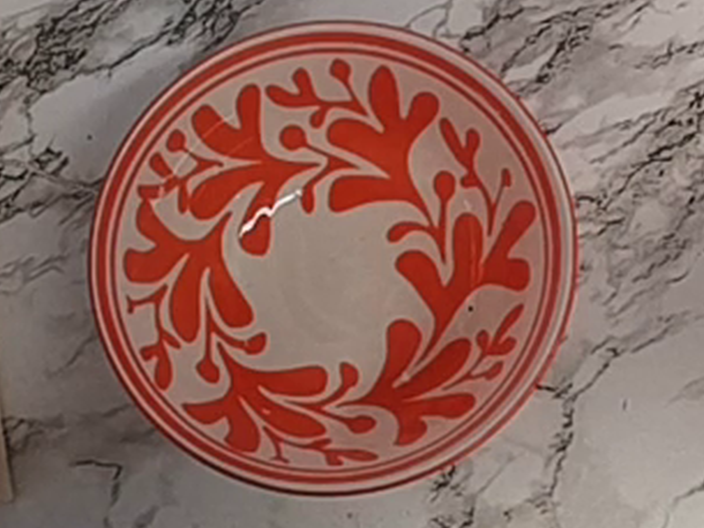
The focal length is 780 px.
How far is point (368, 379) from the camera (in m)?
0.208
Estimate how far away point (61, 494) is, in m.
0.221
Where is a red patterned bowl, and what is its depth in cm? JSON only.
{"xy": [335, 259], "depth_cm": 22.2}
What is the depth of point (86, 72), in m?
0.264
